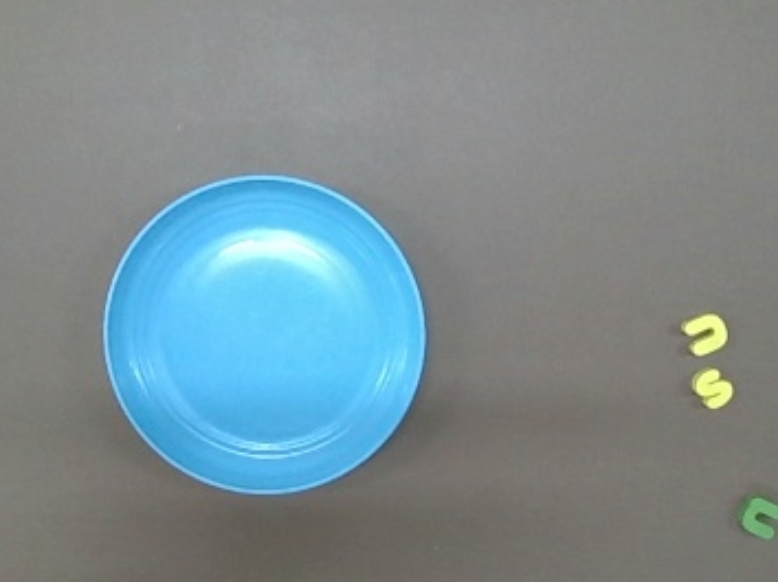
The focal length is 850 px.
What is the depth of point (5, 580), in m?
0.566
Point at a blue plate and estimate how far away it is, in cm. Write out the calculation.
Location: (267, 317)
Edge pixels: (151, 221), (376, 446)
Apparent size = √((376 − 151)² + (446 − 221)²) = 318 px
True size ≈ 19.7 cm
Depth = focal length × true size ÷ apparent size = 850 × 19.7 ÷ 318 = 52.7 cm
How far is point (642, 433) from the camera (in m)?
0.551
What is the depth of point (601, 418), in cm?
55.0
